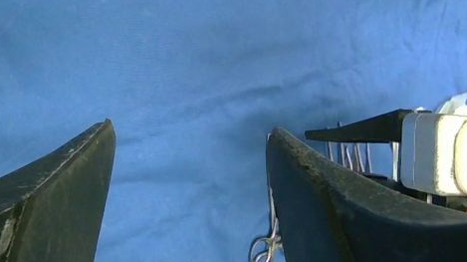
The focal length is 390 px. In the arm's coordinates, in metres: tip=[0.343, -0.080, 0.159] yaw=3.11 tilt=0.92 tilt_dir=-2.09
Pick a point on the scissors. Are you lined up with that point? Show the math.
Scissors: at (263, 250)
Spot straight below the gripper: (84, 95)
Error right in the picture ≈ 0.165 m
Error up in the picture ≈ -0.155 m
Picture right, in the arm's axes = (cos(yaw), sin(yaw)) = (cos(3.11), sin(3.11)) = (-1.000, 0.032)
Picture up, in the arm's axes = (-sin(yaw), cos(yaw)) = (-0.032, -1.000)
Move = error right × picture right + error up × picture up = 0.165 × (-1.000, 0.032) + (-0.155) × (-0.032, -1.000) = (-0.160, 0.160) m
New position = tip + move = (0.343, -0.080) + (-0.160, 0.160) = (0.183, 0.080) m
Distance to move = √((-0.160)² + 0.160²) = 0.226 m
Lined up (within 0.02 m)? 0.226 ≥ 0.02, so no
